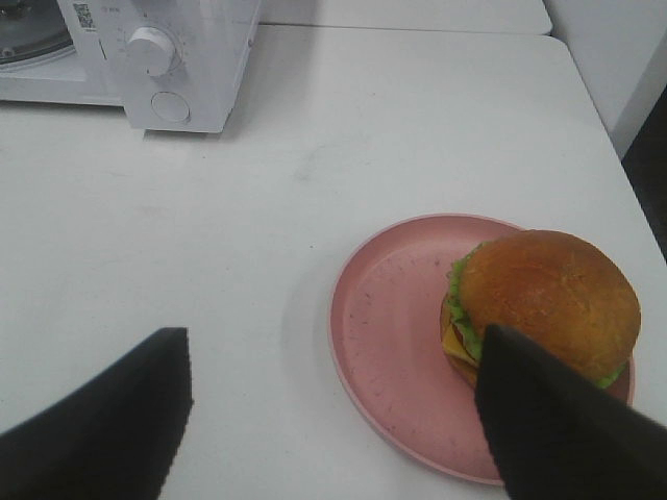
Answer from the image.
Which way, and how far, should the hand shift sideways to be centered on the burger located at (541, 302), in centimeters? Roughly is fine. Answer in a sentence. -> Measured left/right from the fingertips, the burger located at (541, 302) sits 12 centimeters right.
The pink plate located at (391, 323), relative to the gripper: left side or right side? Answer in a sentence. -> The pink plate located at (391, 323) lies to the gripper's right.
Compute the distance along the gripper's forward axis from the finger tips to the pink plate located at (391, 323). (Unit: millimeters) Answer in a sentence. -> The pink plate located at (391, 323) lies ahead of the gripper tips, along the gripper axis, by 242 millimeters.
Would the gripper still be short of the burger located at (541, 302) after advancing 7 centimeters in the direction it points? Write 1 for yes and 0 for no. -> 1
